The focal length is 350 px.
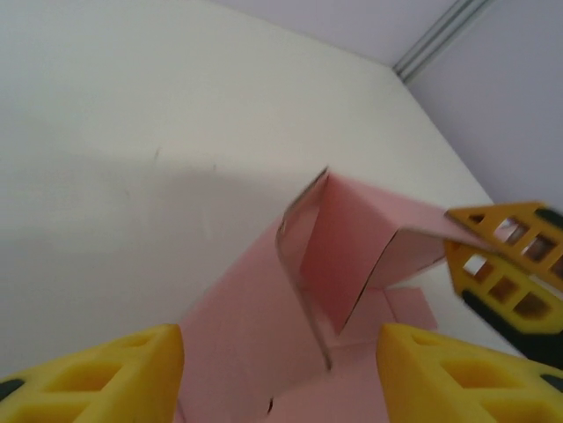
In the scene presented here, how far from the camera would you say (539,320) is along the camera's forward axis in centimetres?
12.0

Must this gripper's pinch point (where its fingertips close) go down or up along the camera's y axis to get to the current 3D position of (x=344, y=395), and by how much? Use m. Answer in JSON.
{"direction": "down", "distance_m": 0.072}

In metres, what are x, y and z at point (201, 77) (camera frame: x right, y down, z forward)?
(-0.065, -0.113, 0.290)

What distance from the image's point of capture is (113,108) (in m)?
0.22

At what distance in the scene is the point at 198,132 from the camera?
25.0 centimetres

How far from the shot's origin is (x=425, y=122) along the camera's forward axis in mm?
594

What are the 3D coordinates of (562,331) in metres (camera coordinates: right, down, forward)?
(0.096, 0.040, 0.115)

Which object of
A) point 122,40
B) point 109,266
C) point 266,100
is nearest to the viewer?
point 109,266

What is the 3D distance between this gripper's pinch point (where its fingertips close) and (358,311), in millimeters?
160

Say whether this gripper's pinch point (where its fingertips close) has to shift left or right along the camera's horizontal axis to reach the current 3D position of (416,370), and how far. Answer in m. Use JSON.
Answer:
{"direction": "right", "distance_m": 0.026}

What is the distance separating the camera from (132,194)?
7.53 inches

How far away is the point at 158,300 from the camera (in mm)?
168

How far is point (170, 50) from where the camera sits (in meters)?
0.29

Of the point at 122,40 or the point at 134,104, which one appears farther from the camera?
the point at 122,40

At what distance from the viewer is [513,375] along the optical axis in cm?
6.3

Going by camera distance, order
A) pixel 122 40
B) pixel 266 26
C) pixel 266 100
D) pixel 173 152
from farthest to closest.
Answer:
1. pixel 266 26
2. pixel 266 100
3. pixel 122 40
4. pixel 173 152

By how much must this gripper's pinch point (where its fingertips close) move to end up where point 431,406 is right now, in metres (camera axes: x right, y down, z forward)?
(0.026, 0.002, -0.030)

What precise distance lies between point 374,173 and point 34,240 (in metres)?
0.31

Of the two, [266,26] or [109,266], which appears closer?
[109,266]

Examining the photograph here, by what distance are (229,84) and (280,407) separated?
0.26 m

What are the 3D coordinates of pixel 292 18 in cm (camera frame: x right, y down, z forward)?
(1.9, -25.3, 45.2)

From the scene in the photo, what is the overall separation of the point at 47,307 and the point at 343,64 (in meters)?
0.49

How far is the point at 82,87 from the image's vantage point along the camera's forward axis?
21.2cm

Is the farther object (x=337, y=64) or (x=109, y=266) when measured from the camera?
(x=337, y=64)

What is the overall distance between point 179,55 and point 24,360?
0.811 feet

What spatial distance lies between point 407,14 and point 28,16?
0.53m

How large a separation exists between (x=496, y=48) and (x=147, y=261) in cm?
64.5
